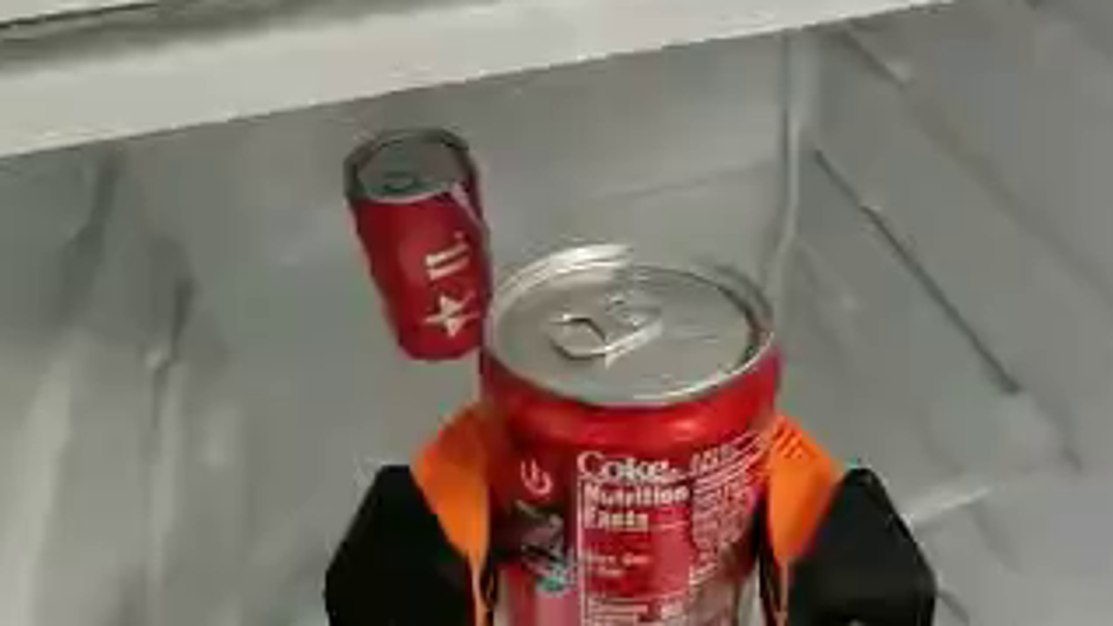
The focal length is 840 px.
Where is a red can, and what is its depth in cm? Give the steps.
Position in the image: (624, 368)
Opposite edges: (495, 488), (748, 525)
Apparent span = √((748 - 495)² + (525 - 488)²) = 256 px
Actual span ≈ 4.7 cm
Distance = focal length × actual span / apparent span = 840 × 4.7 / 256 = 15.4 cm
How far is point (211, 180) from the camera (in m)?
0.448
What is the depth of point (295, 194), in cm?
46.9
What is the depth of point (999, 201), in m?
0.378
